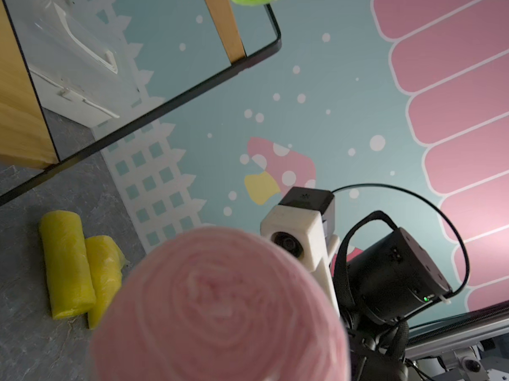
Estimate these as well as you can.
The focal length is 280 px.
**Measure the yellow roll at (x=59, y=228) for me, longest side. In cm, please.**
13.3 centimetres

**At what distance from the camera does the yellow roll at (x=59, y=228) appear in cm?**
37.8 centimetres

